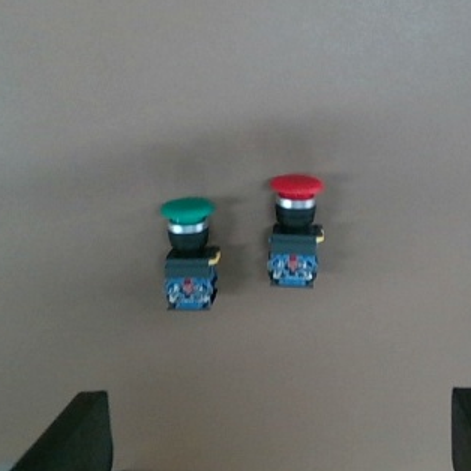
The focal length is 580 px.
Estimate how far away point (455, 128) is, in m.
0.431
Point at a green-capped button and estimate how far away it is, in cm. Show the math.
Position in the image: (188, 212)
Edge pixels: (161, 210), (213, 210)
Size in the image = 213 - 161 = 52 px
Real size ≈ 3.7 cm
Depth = focal length · real size / size in the image = 580 · 3.7 / 52 = 41.3 cm
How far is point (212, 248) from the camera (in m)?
0.442
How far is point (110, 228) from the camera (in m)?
0.442
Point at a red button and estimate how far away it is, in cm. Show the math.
Position in the image: (297, 186)
Edge pixels: (272, 187), (323, 187)
Size in the image = 323 - 272 = 51 px
Real size ≈ 3.6 cm
Depth = focal length · real size / size in the image = 580 · 3.6 / 51 = 40.9 cm
